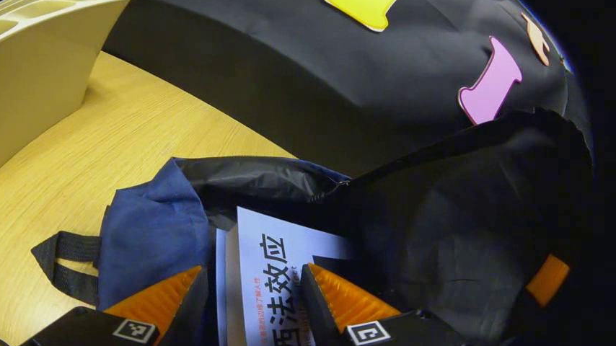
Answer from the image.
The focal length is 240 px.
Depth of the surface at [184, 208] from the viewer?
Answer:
16.6 cm.
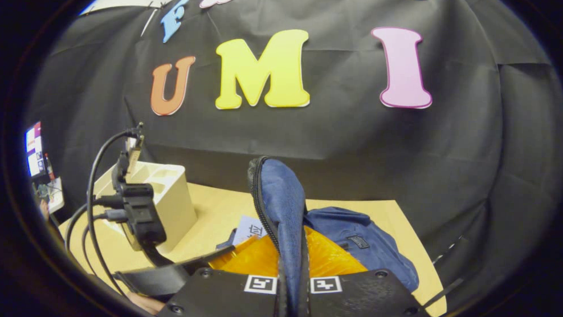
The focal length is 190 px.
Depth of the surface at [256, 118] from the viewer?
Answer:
60.4 cm.
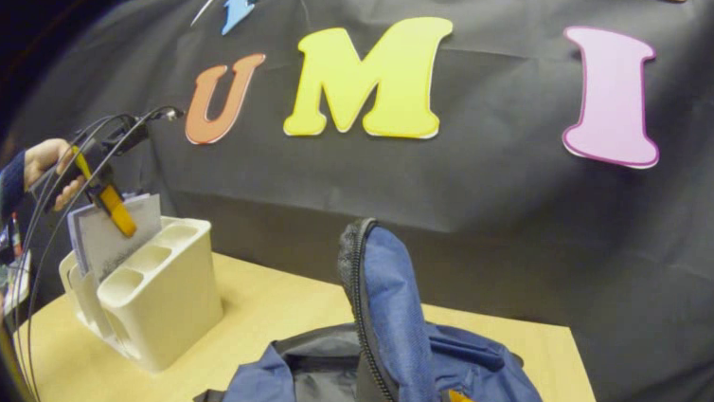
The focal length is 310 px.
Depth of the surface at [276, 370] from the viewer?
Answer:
34.1 cm.
